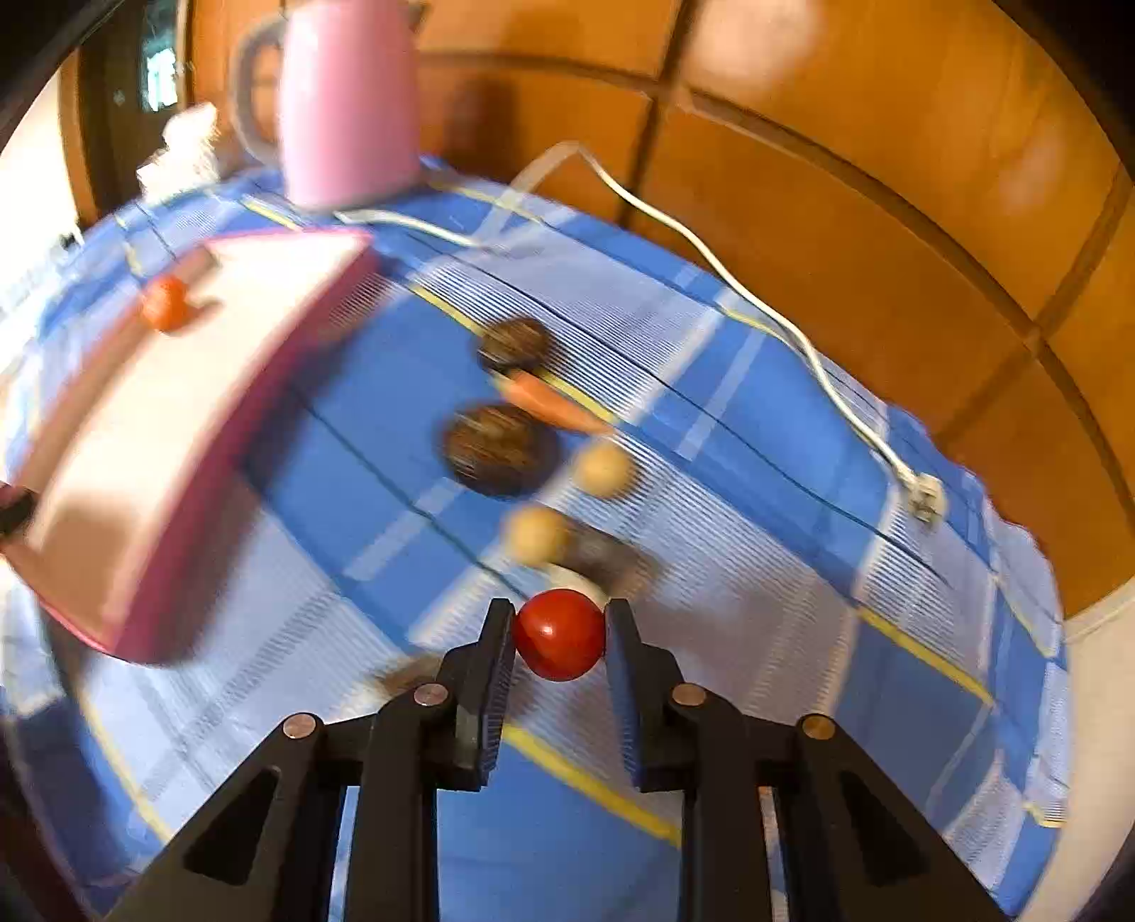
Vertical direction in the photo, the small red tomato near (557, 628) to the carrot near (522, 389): up.
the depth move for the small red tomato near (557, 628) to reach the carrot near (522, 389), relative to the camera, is farther
